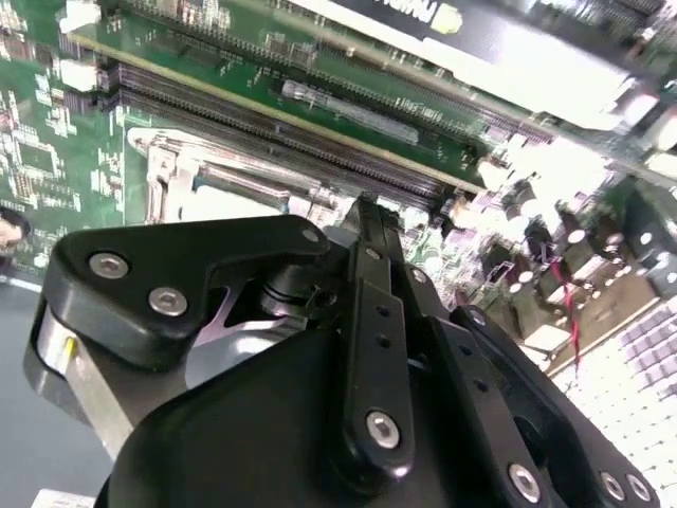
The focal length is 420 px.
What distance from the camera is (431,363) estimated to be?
0.091 m

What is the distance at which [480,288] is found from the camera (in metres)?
0.215

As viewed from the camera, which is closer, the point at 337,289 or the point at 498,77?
the point at 498,77

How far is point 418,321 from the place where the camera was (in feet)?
0.337

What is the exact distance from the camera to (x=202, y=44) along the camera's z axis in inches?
5.40

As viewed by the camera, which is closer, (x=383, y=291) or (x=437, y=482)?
(x=437, y=482)

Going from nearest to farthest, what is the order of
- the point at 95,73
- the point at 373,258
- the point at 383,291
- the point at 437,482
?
the point at 437,482 → the point at 383,291 → the point at 373,258 → the point at 95,73

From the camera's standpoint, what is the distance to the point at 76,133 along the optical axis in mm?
174

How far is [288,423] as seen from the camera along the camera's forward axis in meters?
0.065

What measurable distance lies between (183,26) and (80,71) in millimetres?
37

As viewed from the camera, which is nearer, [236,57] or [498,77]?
[498,77]

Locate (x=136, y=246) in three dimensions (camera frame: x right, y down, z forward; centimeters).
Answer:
(-3.8, -0.1, 8.0)

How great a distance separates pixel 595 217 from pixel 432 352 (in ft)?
0.425

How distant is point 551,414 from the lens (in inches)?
3.60

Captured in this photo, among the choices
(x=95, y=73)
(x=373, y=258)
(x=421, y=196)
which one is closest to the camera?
(x=373, y=258)

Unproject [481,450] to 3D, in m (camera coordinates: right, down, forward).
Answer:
(0.023, 0.032, 0.067)

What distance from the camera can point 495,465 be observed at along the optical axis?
64 millimetres

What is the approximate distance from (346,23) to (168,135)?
0.391 feet

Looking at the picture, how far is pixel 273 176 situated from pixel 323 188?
0.071 ft

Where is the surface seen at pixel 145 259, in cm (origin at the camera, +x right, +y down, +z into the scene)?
(-3.6, 0.1, 7.8)

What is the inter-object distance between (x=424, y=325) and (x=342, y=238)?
41mm

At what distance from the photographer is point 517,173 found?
0.168 metres

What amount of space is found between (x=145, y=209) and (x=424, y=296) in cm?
14.6
